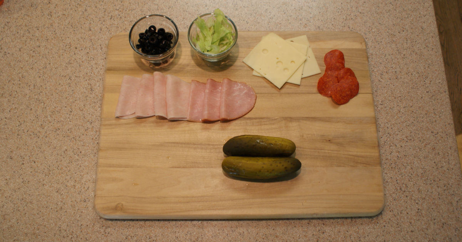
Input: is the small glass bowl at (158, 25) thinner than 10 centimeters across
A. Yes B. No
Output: A. Yes
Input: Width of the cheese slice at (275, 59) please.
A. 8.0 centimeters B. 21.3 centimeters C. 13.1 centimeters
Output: A. 8.0 centimeters
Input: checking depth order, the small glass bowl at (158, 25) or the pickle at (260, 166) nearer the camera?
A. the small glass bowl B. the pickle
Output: B. the pickle
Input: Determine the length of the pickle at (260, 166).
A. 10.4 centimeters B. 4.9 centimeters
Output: A. 10.4 centimeters
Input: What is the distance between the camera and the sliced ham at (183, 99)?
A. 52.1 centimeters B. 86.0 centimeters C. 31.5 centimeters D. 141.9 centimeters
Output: A. 52.1 centimeters
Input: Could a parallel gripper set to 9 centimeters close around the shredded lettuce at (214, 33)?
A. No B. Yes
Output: B. Yes
